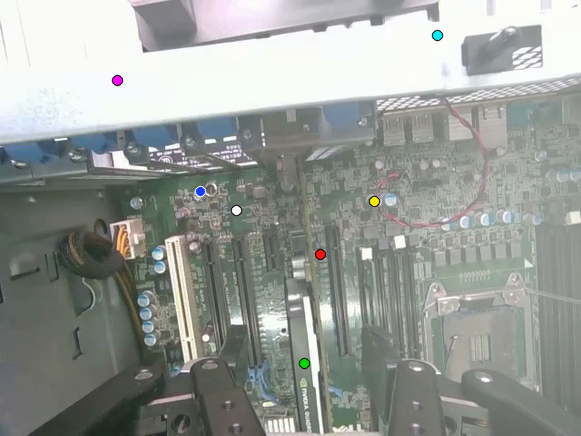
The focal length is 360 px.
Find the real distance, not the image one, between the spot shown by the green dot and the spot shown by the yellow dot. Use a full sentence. Between the spot shown by the green dot and the spot shown by the yellow dot, the distance is 11 cm.
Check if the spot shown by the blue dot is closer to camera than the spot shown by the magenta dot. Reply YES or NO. NO
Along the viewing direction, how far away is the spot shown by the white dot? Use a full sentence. The picture puts the spot shown by the white dot at a depth of 24 cm.
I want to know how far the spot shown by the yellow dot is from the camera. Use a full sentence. The spot shown by the yellow dot appears at a camera distance of 23 cm.
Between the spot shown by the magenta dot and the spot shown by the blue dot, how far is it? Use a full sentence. In the real scene, the spot shown by the blue dot and the spot shown by the magenta dot are separated by 15 cm, point to point.
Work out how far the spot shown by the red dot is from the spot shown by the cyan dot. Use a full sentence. The spot shown by the red dot and the spot shown by the cyan dot are 17 cm apart.
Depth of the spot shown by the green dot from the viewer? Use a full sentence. The z-distance from the camera to the spot shown by the green dot is 17 cm.
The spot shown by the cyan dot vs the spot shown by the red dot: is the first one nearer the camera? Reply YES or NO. YES
